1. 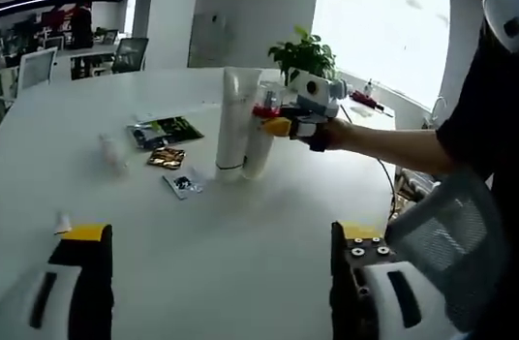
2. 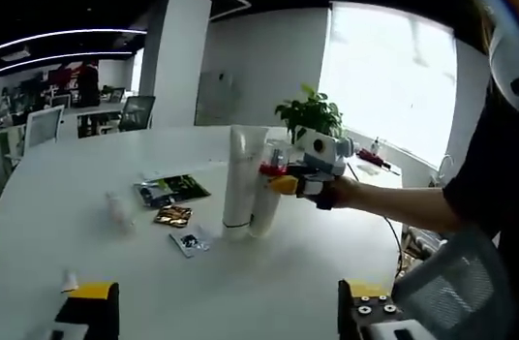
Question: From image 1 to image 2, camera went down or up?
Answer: up

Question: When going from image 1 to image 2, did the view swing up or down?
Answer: up

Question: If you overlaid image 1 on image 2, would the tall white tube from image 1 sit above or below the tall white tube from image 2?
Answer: above

